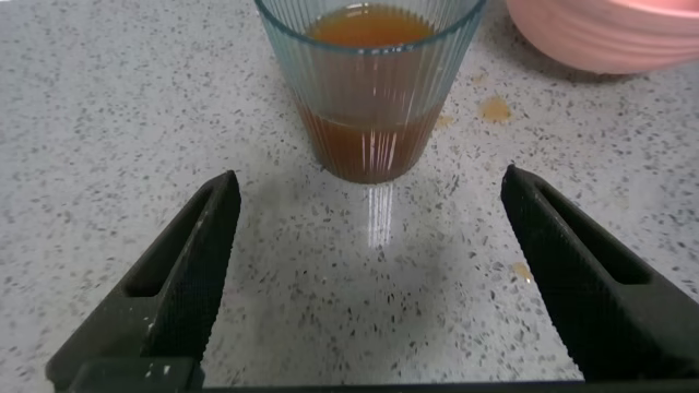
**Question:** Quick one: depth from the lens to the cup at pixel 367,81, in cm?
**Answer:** 11.8 cm

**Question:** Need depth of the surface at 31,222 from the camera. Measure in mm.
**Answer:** 208 mm

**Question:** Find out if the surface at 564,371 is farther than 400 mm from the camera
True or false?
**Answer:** false

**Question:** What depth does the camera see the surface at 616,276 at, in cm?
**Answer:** 8.0 cm

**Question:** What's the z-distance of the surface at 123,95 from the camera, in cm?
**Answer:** 24.5 cm

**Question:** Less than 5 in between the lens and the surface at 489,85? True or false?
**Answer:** false

